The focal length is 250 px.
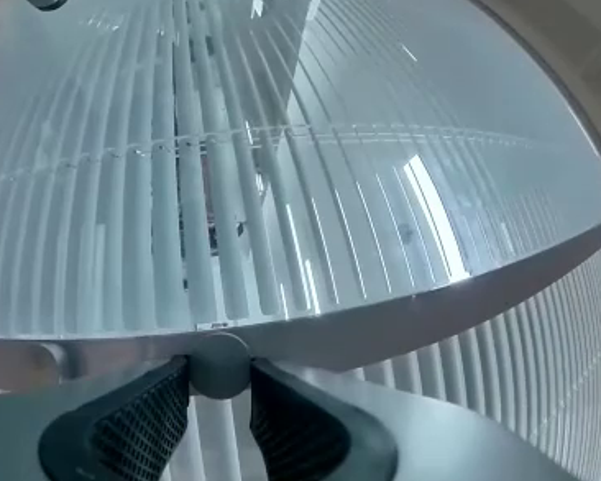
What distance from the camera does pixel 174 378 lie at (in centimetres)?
8.3

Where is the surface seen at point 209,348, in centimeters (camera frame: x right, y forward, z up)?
(-3.9, 10.4, -5.1)

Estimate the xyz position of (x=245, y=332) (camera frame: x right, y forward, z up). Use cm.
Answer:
(-2.6, 12.0, -4.7)

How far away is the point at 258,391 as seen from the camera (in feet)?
0.324

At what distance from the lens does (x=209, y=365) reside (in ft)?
0.338

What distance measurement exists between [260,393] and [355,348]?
57mm

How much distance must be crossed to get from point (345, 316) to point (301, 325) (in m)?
0.025

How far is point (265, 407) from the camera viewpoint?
0.095m

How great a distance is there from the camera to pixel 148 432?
62mm

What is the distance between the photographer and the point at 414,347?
143 mm

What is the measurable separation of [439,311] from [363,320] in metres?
0.055

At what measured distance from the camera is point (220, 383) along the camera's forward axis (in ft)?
0.340

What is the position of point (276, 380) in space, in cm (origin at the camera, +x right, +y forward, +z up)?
(-0.7, 9.0, -5.4)

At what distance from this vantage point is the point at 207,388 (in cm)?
10.1

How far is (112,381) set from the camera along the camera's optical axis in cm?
6.2
